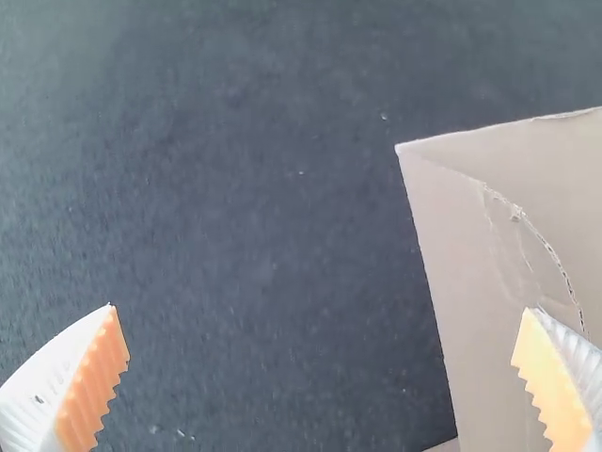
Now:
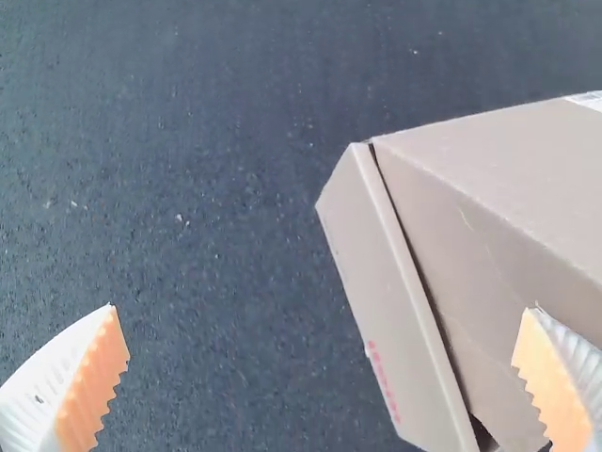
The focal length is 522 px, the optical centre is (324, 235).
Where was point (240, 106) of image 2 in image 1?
[339, 354]
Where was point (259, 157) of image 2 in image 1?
[356, 404]
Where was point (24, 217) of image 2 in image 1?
[130, 436]
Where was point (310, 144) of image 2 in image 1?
[403, 391]
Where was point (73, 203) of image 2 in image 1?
[180, 433]
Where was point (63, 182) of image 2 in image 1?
[168, 411]
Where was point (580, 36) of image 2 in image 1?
out of view
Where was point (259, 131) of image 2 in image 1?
[356, 379]
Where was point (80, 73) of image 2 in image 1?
[176, 301]
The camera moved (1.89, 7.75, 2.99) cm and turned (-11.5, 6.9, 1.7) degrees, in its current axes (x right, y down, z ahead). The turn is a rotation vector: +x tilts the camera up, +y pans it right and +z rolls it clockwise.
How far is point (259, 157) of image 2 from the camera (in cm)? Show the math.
In image 1: (356, 404)
Lens distortion: too large to triangulate
Depth by eye ≈ 26.4 cm
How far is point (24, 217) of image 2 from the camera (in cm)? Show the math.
In image 1: (130, 436)
Lens distortion: too large to triangulate
Depth by eye ≈ 23.5 cm
